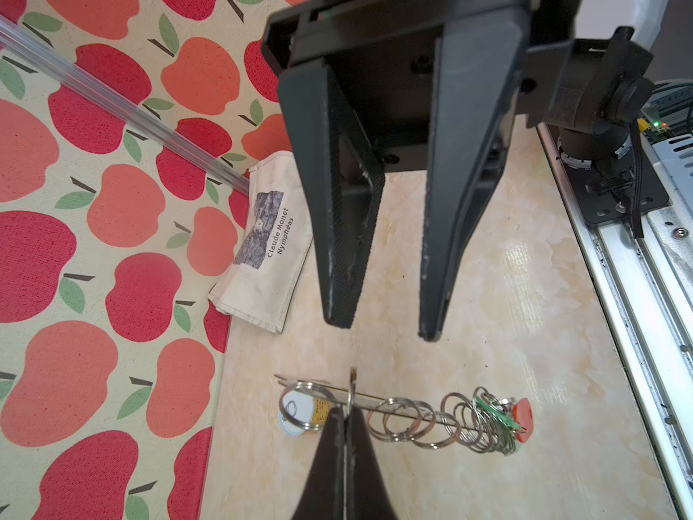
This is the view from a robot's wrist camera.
I'd like the distance from the camera to the point at <615, 368>. Give it in m. Just the number. -> 0.291
Distance of the point at <119, 49> from camera < 1m? True or false? -> True
Which sits further from the lens, the point at <344, 321> or the point at <57, 194>? -> point at <57, 194>
